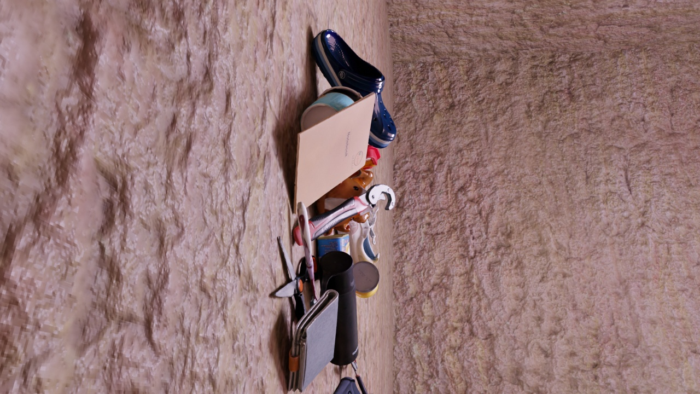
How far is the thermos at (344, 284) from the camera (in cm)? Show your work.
Edges: (334, 251), (346, 365)
True size across the view ≈ 21.3 cm
Size in the image = √((346 - 334)² + (365 - 251)²) = 115 px
Focal length ≈ 500 px
Depth = focal length · true size / size in the image = 500 · 21.3 / 115 = 92.6 cm
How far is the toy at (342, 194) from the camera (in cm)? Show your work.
Edges: (318, 214), (373, 175)
True size across the view ≈ 13.4 cm
Size in the image = √((373 - 318)² + (214 - 175)²) = 67 px
Depth = focal length · true size / size in the image = 500 · 13.4 / 67 = 100.0 cm
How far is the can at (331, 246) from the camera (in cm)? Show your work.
Edges: (317, 246), (349, 246)
True size across the view ≈ 6.4 cm
Size in the image = 349 - 317 = 32 px
Depth = focal length · true size / size in the image = 500 · 6.4 / 32 = 100.0 cm
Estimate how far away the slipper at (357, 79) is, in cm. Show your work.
Edges: (321, 31), (394, 139)
True size across the view ≈ 25.2 cm
Size in the image = √((394 - 321)² + (139 - 31)²) = 130 px
Depth = focal length · true size / size in the image = 500 · 25.2 / 130 = 96.9 cm
